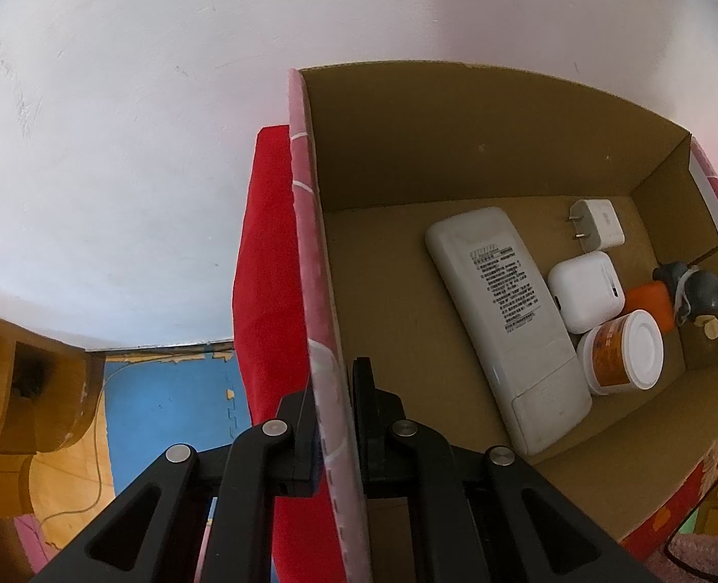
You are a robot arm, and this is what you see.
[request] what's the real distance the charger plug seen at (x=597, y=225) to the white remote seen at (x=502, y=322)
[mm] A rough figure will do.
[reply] The estimated distance from the white remote seen at (x=502, y=322) to the charger plug seen at (x=597, y=225) is 121 mm.
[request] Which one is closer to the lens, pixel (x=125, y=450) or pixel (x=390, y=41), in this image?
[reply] Of pixel (x=390, y=41) and pixel (x=125, y=450), the one nearer the lens is pixel (x=390, y=41).
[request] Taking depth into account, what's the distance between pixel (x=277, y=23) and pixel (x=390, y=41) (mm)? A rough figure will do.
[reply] Taking depth into account, pixel (x=277, y=23) and pixel (x=390, y=41) are 87 mm apart.
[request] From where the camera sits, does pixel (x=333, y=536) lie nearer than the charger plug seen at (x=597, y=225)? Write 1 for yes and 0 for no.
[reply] 1
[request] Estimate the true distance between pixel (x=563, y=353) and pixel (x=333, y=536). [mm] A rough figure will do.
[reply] Pixel (x=333, y=536) lies at a distance from pixel (x=563, y=353) of about 164 mm.
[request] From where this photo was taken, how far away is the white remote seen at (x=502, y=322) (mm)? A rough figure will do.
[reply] The distance from the camera to the white remote seen at (x=502, y=322) is 163 mm.
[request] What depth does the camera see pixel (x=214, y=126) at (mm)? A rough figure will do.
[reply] The estimated depth of pixel (x=214, y=126) from the camera is 233 mm.
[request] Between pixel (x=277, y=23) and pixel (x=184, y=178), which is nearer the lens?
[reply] For pixel (x=184, y=178) versus pixel (x=277, y=23), closer to the camera is pixel (x=277, y=23).
